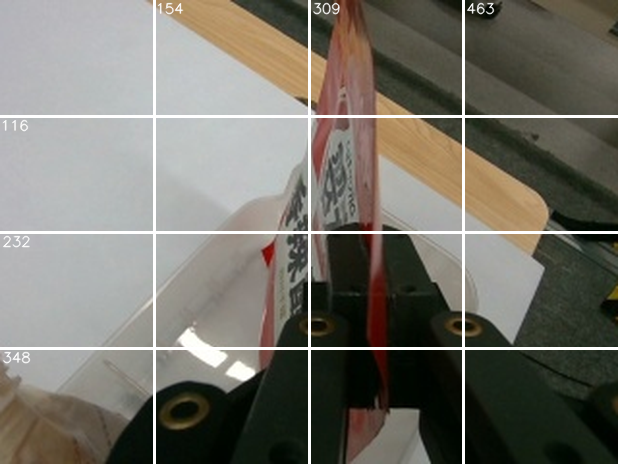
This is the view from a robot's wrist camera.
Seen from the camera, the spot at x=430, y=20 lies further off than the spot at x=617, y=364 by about 544 millimetres.
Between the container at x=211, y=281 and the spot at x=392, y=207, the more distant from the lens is the spot at x=392, y=207.
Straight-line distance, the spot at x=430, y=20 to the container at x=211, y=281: 1581 millimetres.
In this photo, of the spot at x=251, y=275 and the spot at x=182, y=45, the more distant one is the spot at x=182, y=45.
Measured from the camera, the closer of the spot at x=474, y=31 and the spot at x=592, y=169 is the spot at x=592, y=169.
